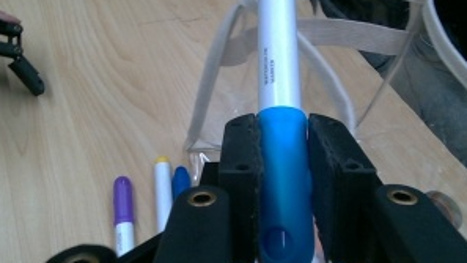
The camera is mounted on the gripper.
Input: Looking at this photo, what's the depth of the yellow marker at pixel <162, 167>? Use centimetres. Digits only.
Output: 33.2
